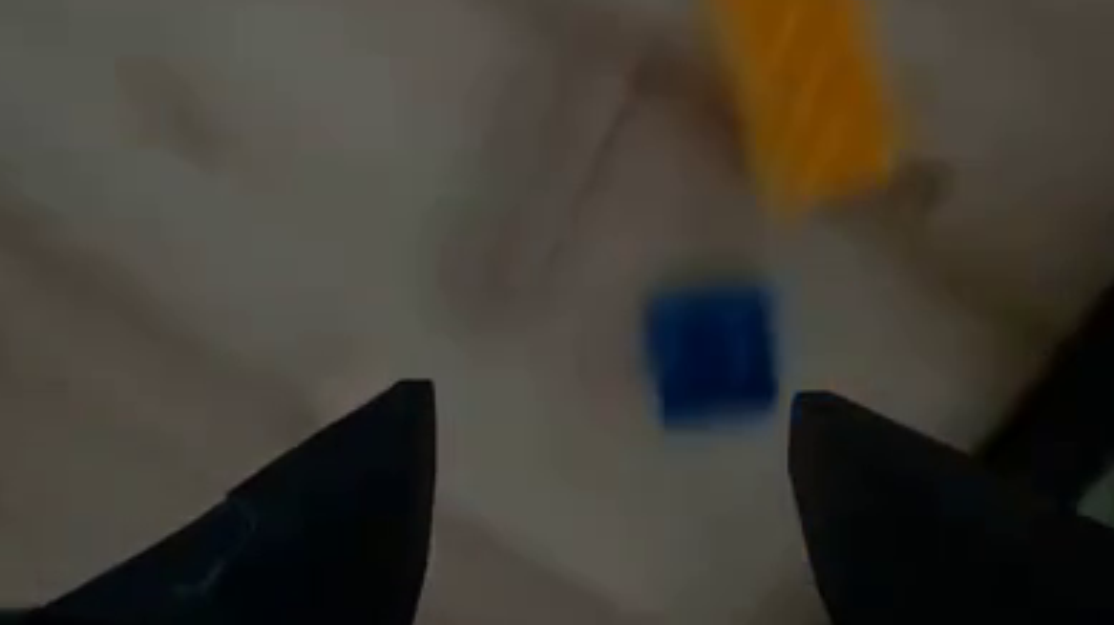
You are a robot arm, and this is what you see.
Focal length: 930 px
**Question:** If a loop walks image rows from top to bottom, which of the yellow-orange block at x=817, y=118 or the small blue studded brick at x=708, y=334 does it hit first?
**Answer:** The yellow-orange block

**Question:** After mirroring the image left-to-right, which would appear higher, the yellow-orange block at x=817, y=118 or the small blue studded brick at x=708, y=334?
**Answer:** The yellow-orange block

